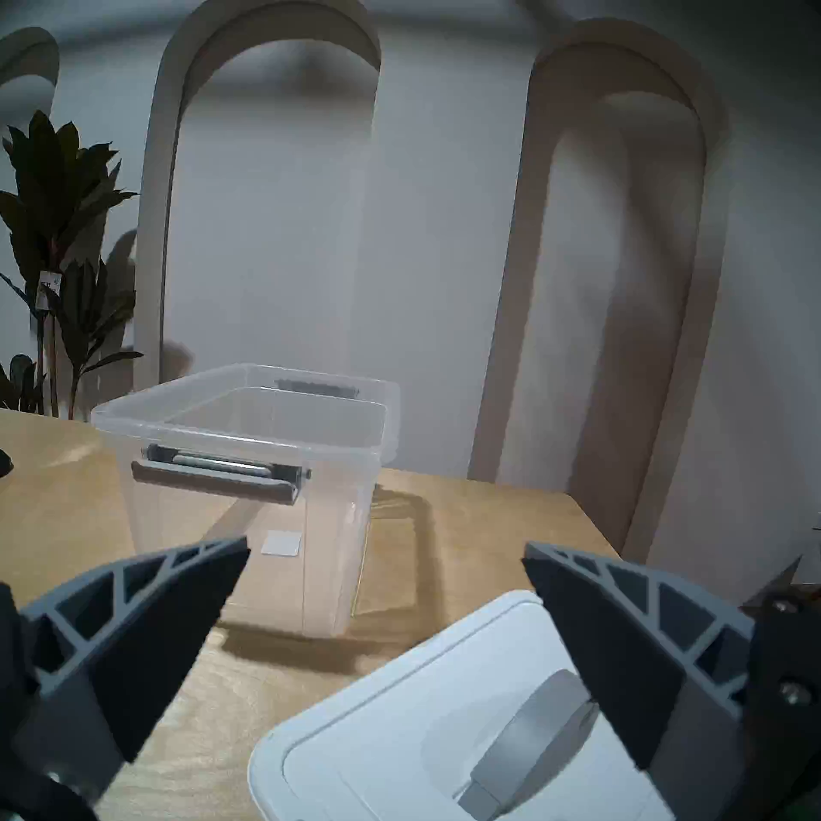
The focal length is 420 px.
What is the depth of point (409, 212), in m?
1.360
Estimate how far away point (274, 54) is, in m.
1.410
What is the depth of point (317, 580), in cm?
27.9
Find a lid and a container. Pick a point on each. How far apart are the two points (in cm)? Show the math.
Lid: pixel (366, 772), depth ≈ 20.1 cm
Container: pixel (263, 455), depth ≈ 23.8 cm
Difference across the image ≈ 17.9 cm
Depth difference = 23.8 - 20.1 = 3.7 cm
Total distance = √(difference across the image² + depth difference²) = √(17.9² + 3.7²) = 18.3 cm
